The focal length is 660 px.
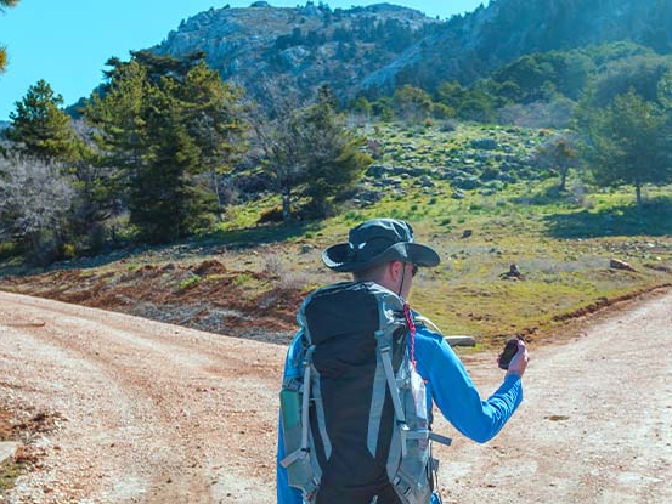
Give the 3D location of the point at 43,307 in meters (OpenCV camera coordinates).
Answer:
(-6.74, 1.29, 15.81)

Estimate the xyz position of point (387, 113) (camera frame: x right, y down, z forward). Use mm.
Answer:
(4701, -12694, 59849)

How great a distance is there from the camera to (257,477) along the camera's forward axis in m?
5.75

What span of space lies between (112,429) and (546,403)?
15.8ft

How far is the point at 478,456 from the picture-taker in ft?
19.4

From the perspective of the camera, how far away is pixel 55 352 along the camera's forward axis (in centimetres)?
1060

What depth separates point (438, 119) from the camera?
2335 inches

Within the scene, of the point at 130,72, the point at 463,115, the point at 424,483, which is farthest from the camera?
the point at 463,115

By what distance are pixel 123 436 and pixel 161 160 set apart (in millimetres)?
24779

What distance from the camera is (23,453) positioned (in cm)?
627

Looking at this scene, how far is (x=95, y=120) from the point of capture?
38183 millimetres

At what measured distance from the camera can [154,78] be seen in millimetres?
51929

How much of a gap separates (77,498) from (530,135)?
4958 centimetres

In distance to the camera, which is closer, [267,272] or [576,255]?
[267,272]

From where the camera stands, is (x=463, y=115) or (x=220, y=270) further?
(x=463, y=115)

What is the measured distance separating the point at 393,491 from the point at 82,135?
42194 mm

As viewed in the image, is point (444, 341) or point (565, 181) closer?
point (444, 341)

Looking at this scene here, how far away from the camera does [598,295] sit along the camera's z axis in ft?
49.2

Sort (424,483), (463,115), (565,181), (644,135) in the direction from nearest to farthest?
(424,483)
(644,135)
(565,181)
(463,115)

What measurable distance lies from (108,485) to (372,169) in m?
34.8

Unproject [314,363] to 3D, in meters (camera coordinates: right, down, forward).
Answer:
(-0.07, 0.38, 2.26)

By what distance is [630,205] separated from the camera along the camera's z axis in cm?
3121

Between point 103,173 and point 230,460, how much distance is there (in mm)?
30874
